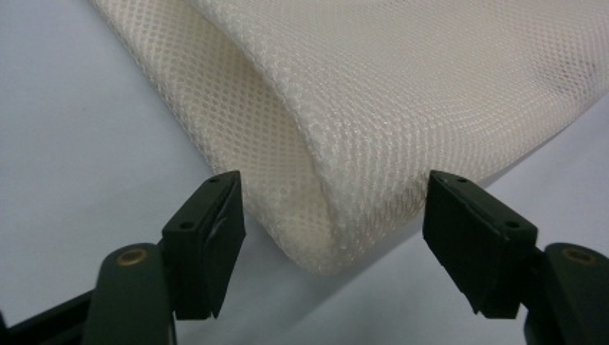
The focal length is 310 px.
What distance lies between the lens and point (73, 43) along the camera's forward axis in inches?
5.84

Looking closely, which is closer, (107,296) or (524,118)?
(107,296)

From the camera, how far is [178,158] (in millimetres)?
136

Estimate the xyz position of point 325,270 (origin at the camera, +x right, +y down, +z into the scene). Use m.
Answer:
(0.007, 0.033, 0.104)

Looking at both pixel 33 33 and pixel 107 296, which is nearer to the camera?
pixel 107 296

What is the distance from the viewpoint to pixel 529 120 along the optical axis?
0.570 feet

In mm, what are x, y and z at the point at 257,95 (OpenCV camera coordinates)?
(-21, -35, 145)

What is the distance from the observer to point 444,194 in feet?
0.285

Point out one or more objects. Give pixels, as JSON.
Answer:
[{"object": "cloth", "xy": [374, 122]}]

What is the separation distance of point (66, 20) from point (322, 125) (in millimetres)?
149

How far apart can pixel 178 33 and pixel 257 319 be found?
0.454 ft

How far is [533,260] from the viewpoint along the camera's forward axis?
0.066 metres

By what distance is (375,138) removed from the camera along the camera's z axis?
98 mm

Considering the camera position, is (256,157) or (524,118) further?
(524,118)

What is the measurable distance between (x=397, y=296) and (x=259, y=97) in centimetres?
10.9

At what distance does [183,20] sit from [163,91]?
4.8 centimetres

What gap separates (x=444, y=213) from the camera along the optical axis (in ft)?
0.284

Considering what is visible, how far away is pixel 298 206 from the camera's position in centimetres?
11.4
